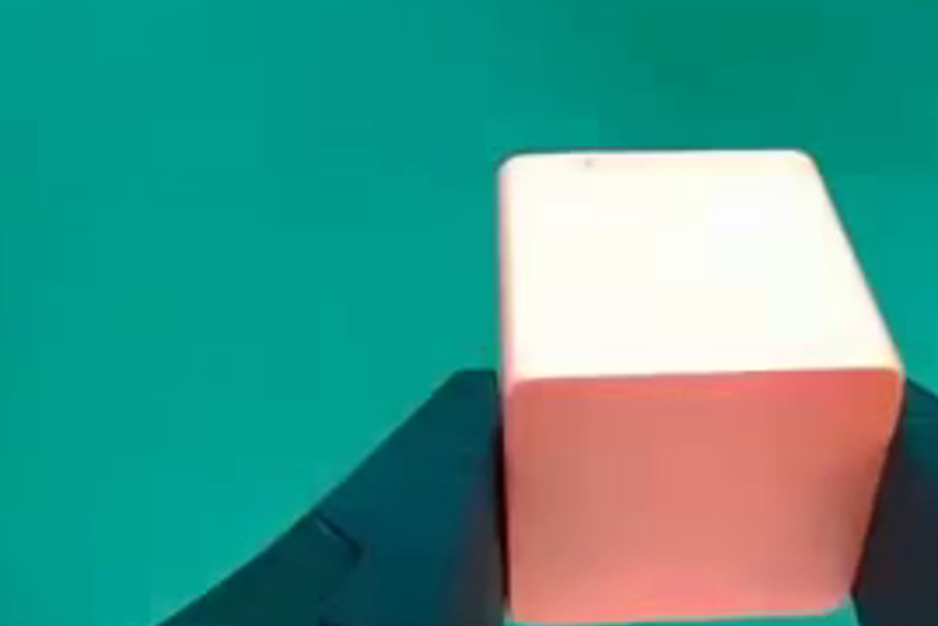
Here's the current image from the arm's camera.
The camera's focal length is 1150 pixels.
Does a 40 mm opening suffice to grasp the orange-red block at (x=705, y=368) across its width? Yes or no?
yes
